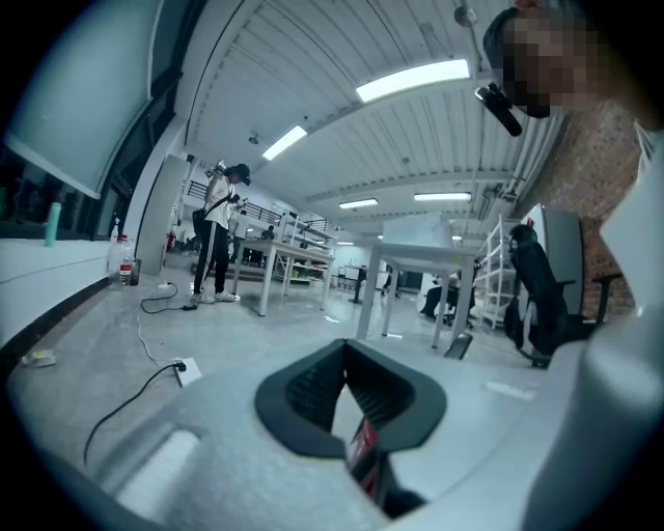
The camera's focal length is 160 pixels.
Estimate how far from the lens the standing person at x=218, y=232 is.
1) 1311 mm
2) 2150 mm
1) 1311 mm

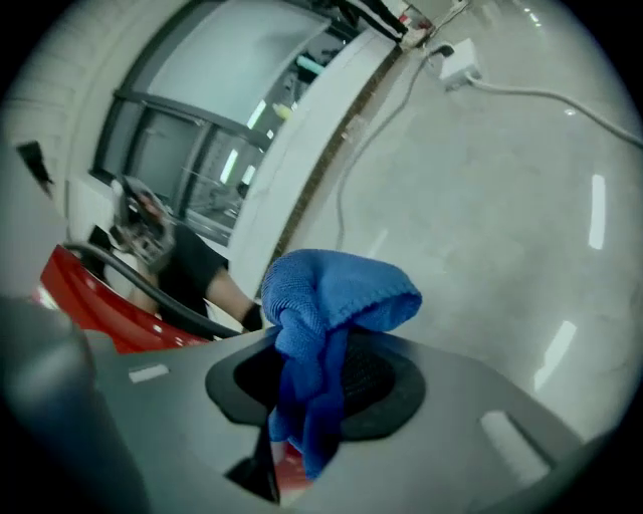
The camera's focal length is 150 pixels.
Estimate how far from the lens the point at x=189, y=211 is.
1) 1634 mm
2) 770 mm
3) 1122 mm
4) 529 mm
3) 1122 mm

